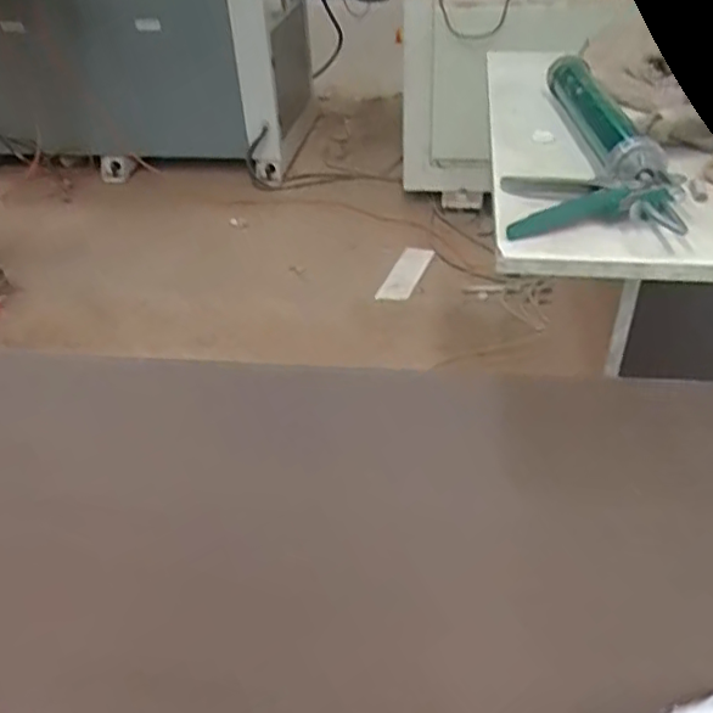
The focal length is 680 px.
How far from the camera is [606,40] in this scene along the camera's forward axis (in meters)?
1.167

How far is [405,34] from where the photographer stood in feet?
7.480

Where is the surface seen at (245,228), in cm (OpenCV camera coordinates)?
(-38.3, -44.2, 235.2)

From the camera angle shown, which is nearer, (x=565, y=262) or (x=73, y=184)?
(x=565, y=262)

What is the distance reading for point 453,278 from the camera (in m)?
2.078

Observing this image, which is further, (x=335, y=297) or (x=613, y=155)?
(x=335, y=297)

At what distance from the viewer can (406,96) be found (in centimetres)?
234.9

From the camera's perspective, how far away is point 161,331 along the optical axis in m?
1.956

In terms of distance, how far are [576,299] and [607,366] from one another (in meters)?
0.794

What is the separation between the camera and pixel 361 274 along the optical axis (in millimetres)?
2098

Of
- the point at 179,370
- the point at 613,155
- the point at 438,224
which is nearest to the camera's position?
the point at 613,155

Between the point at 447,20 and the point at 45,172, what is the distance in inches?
60.82

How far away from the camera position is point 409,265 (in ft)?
7.001

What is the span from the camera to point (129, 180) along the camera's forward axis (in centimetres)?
254.0

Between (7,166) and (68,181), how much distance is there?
0.875ft

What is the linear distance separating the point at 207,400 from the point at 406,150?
1.744 m

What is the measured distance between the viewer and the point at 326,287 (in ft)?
6.779

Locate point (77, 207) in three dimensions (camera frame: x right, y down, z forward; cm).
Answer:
(-99.9, -53.3, 244.5)

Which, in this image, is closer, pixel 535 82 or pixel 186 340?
pixel 535 82

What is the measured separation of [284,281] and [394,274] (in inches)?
13.37

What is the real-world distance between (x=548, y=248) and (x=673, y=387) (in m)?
0.239

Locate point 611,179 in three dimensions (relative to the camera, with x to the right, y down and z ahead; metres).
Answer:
(0.273, -0.190, 0.732)

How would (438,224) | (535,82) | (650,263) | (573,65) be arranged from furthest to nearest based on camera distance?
(438,224)
(535,82)
(573,65)
(650,263)
